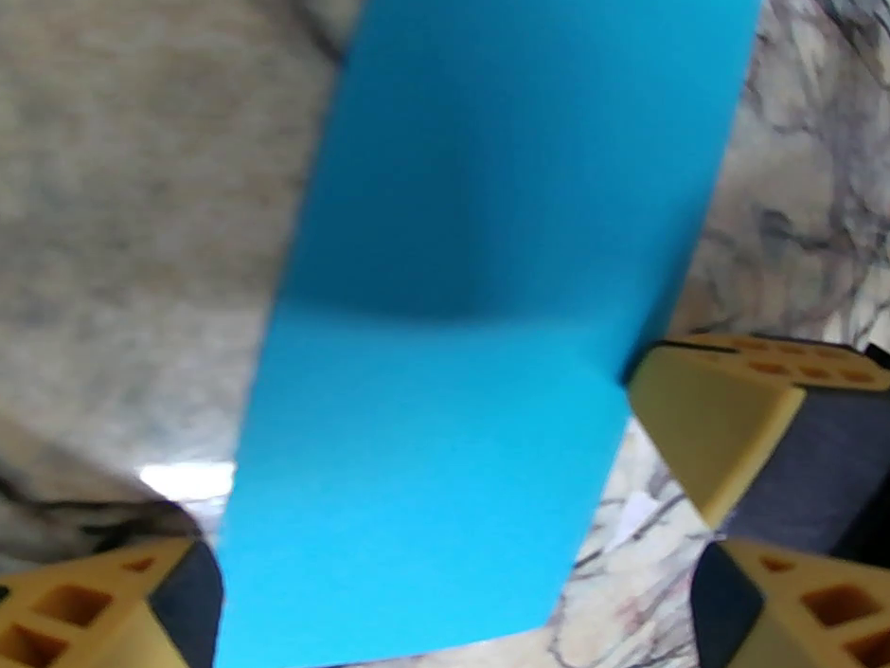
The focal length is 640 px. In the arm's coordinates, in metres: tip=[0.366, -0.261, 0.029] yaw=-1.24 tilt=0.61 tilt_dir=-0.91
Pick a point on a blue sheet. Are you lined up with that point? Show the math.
Blue sheet: at (541, 86)
Going straight down, the gripper lands at: (359, 496)
Gap right in the picture: about 0.036 m
Gap up in the picture: about 0.070 m
Picture right, in the arm's axes = (cos(yaw), sin(yaw)) = (cos(-1.24), sin(-1.24)) = (0.325, -0.946)
Picture up, in the arm's axes = (-sin(yaw), cos(yaw)) = (0.946, 0.325)
Move = gap right * picture right + gap up * picture up = 0.036 * (0.325, -0.946) + 0.070 * (0.946, 0.325) = (0.078, -0.011) m
Target = tip + move = (0.366, -0.261) + (0.078, -0.011) = (0.444, -0.272) m
Distance to move = sqrt(0.078^2 + (-0.011)^2) = 0.079 m
Lined up (within 0.02 m)? 0.079 >= 0.02, so no
